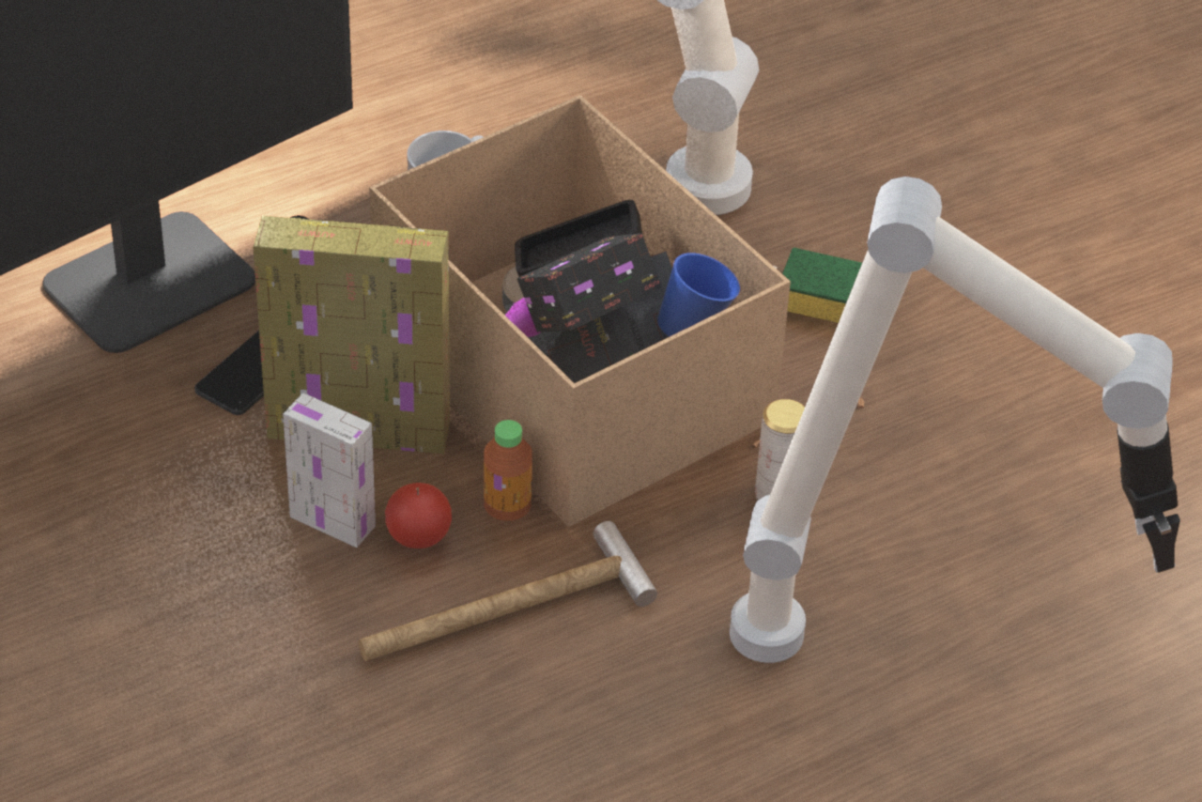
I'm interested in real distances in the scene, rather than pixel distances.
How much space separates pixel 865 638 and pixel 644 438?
0.34 m

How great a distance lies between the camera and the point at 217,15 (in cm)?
331.5

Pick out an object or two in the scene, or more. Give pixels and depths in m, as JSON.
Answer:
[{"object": "hammer", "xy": [523, 596], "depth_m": 3.138}]

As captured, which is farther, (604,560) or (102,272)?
(102,272)

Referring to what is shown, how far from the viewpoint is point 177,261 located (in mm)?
3524

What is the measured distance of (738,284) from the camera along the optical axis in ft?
10.66

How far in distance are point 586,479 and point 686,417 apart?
0.464ft

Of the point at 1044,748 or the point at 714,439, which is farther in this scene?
the point at 714,439

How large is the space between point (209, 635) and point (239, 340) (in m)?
0.46

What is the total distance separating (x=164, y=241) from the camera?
3549mm

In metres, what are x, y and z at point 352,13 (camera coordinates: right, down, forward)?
(-0.337, -0.525, 3.902)

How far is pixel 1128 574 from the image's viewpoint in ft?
10.56

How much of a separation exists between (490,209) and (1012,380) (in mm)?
658

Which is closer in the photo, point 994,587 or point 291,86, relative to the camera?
point 994,587

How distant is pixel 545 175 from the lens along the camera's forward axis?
3.49 meters

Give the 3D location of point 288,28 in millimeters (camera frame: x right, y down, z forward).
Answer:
(-369, -441, 3405)

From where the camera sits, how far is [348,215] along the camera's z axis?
11.840 ft

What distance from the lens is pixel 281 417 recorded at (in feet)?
10.83
